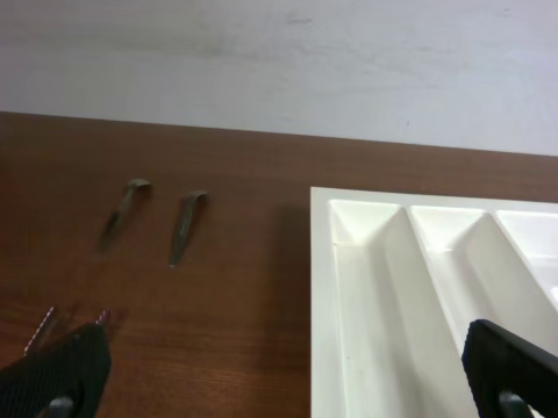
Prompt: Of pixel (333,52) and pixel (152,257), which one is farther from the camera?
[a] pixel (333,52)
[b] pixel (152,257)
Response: a

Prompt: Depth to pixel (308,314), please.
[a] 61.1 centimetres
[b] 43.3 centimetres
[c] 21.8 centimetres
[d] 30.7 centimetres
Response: d

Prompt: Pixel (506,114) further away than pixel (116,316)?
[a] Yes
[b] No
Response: a

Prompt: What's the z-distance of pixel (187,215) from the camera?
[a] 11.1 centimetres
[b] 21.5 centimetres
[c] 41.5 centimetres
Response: c

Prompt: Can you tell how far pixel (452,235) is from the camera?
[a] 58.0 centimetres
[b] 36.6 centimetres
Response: b

